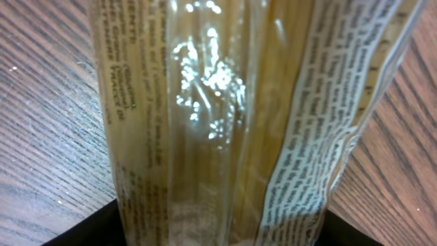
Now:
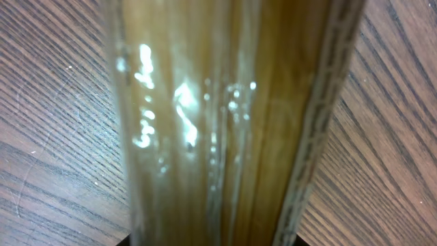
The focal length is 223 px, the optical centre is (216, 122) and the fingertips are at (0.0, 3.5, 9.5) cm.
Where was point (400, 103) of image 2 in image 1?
[400, 106]
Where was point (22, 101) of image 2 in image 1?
out of view
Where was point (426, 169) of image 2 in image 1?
[424, 176]
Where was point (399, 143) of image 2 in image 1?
[397, 148]
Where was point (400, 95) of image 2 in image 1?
[400, 97]
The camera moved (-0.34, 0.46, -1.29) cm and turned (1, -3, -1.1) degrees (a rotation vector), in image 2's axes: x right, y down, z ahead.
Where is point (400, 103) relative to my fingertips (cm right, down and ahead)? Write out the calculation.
Match in image 1: (400, 106)
Lens distortion: small
Without the rotation = (400, 106) rotated by (-1, 3, 1.1) degrees = (421, 113)
Parallax in x = 421 - 400 = 21 px
Pixels from centre = 421 - 216 = 205 px
Depth = (focal length * move right - pixels from centre * move ahead) / parallax = (223 * (-0.34) - 205 * (-1.29)) / 21 = (-75.82 - (-264.45)) / 21 = 188.63 / 21 = 9.0 cm
Right of the camera = (x - centre x) * depth / focal length = (400 - 216) * 9.0 / 223 = 7.4 cm
Down from the camera = (y - centre y) * depth / focal length = (103 - 122) * 9.0 / 223 = -0.8 cm
Offset = (right, down, depth) - fingertips = (7.4, -0.8, 9.0) - (0.0, 3.5, 9.5) = (7.4, -4.3, -0.5) cm
Would the fingertips close on that exact spot? no
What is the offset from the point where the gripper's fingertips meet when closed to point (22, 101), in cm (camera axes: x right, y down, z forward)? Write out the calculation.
Match in image 1: out of view, so can't triangulate
Estimated depth ~ 9.9 cm
Right of the camera ~ -8.8 cm
Down from the camera ~ -0.9 cm
Offset = (right, down, depth) - fingertips = (-8.8, -0.9, 9.9) - (0.0, 3.5, 9.5) = (-8.8, -4.4, 0.4) cm
Would the fingertips close on that exact spot? no
